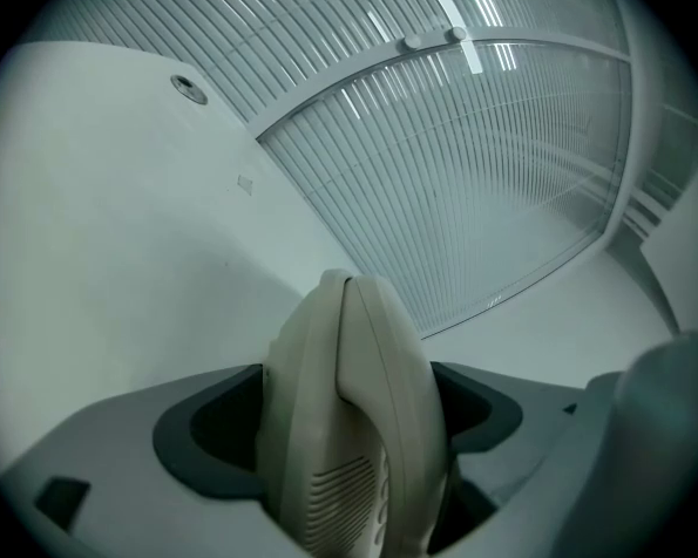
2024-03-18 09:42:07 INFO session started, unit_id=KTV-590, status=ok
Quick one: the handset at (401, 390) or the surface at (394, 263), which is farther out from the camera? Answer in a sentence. Comparing the handset at (401, 390) and the surface at (394, 263), the more distant object is the surface at (394, 263).
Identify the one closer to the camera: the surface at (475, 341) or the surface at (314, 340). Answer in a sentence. Checking the surface at (475, 341) against the surface at (314, 340), the one with less depth is the surface at (314, 340).
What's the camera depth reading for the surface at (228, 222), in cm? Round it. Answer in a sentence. The surface at (228, 222) is at a depth of 14 cm.
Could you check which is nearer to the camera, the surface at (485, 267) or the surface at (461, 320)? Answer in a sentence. Between the surface at (485, 267) and the surface at (461, 320), the one that comes first in depth is the surface at (485, 267).
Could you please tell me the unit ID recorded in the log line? KTV-590
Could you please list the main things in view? Gripper jaws, a beige telephone, white surfaces, ribbed panels
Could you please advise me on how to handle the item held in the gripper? Keep a firm but gentle grip on both sides so that the handset and base stay together.
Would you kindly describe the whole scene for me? A grey gripper with dark pads holds a beige corded-style telephone in the foreground. Behind it are a plain white surface and a clear or glossy panel with ribbed lines. The wide-angle lens makes the straight edges look curved.
